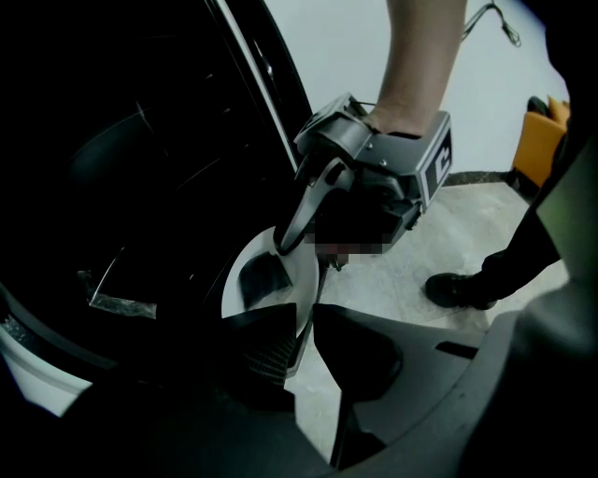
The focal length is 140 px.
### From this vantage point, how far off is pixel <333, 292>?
43.7 centimeters.

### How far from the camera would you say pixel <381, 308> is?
36.1 centimeters.

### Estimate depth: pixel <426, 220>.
48.8 centimeters.

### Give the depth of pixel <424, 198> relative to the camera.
8.3 centimeters.

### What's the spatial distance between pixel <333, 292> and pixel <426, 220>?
49.9 centimeters.

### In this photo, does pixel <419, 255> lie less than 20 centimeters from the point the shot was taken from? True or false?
False.

